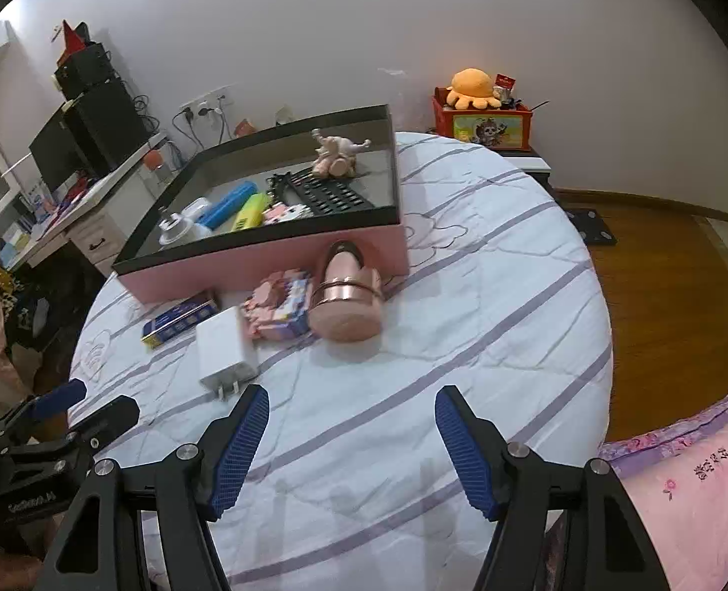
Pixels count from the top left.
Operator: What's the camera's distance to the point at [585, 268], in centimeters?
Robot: approx. 19.6cm
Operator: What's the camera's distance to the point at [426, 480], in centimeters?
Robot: approx. 13.2cm
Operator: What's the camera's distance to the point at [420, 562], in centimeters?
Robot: approx. 10.5cm
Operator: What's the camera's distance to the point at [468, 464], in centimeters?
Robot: approx. 7.8cm
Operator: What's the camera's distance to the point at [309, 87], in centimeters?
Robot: approx. 96.8cm
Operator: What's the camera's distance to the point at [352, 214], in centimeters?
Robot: approx. 18.8cm
